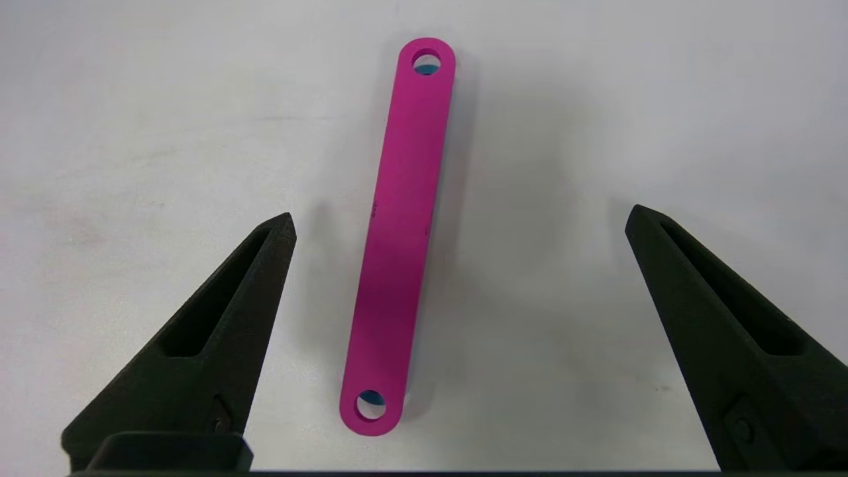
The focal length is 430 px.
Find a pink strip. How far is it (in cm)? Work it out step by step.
Pixel: (413, 141)
Edge pixels: (366, 434), (430, 37)
Apparent size = √((430 - 366)² + (434 - 37)²) = 402 px
Real size ≈ 13.2 cm
Distance from the camera = focal length · real size / apparent size = 430 · 13.2 / 402 = 14.1 cm
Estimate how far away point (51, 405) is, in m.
0.150
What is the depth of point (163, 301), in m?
0.154
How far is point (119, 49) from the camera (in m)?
0.170
